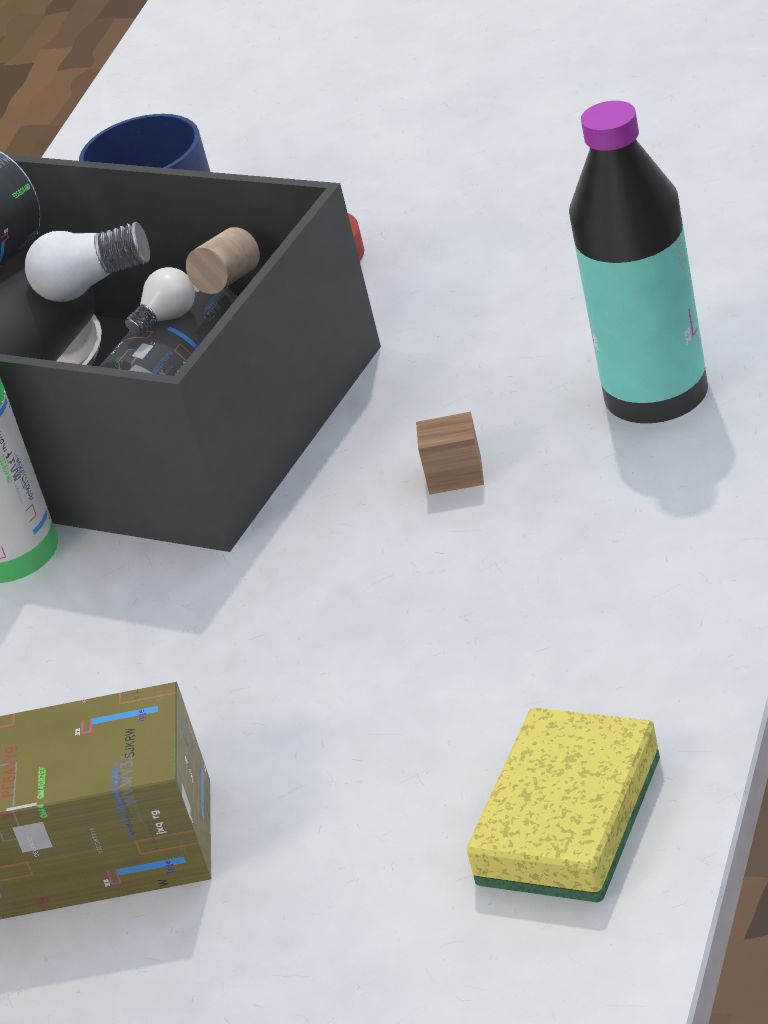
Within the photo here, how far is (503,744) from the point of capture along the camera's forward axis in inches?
52.86

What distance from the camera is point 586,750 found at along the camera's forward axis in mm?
1290

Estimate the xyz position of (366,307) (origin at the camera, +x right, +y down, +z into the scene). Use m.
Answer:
(-0.011, -0.125, 1.618)

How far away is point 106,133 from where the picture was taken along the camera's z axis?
1.727 m

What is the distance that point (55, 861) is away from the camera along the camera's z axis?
129.5 cm

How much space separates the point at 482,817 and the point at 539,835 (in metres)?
0.032

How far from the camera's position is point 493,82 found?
1869 millimetres

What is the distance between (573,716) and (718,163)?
0.544m

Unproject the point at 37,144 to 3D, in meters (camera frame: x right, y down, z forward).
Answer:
(-0.477, -0.506, 3.648)

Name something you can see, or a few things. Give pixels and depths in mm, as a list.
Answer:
- sponge (564,804): 1264 mm
- bottle (635,274): 1462 mm

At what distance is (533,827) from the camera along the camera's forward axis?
4.123ft

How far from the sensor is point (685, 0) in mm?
1905

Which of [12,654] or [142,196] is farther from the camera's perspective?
[142,196]

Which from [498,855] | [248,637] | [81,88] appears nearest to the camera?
[498,855]

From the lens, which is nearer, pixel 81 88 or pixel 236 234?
pixel 236 234

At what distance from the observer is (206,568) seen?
150.4 cm

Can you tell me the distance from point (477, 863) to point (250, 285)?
15.78 inches

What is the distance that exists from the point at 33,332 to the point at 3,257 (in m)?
0.060
